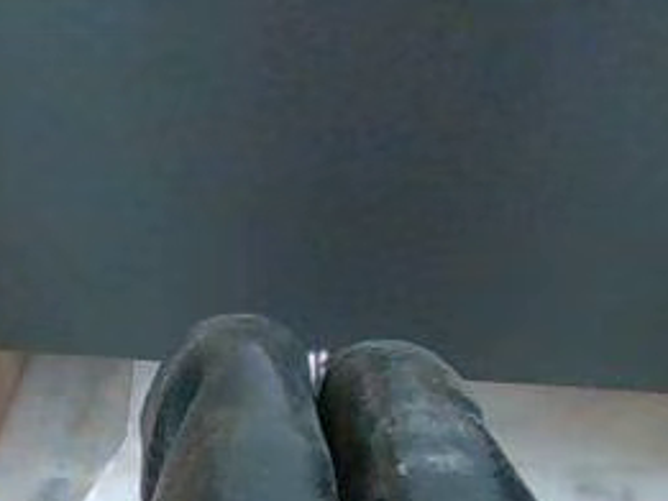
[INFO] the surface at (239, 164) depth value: 0.64 m
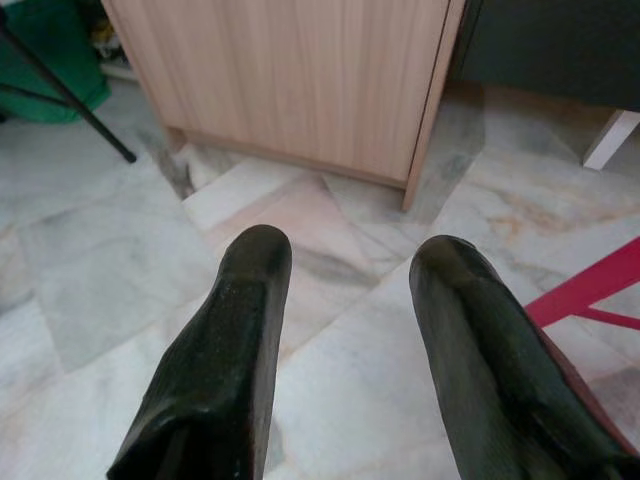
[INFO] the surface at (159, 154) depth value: 0.95 m
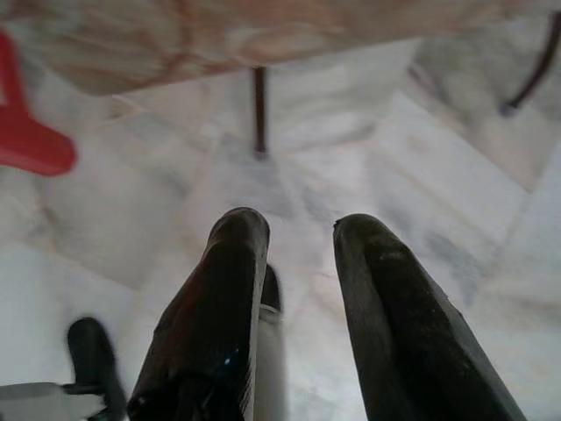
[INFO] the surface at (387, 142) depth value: 0.67 m
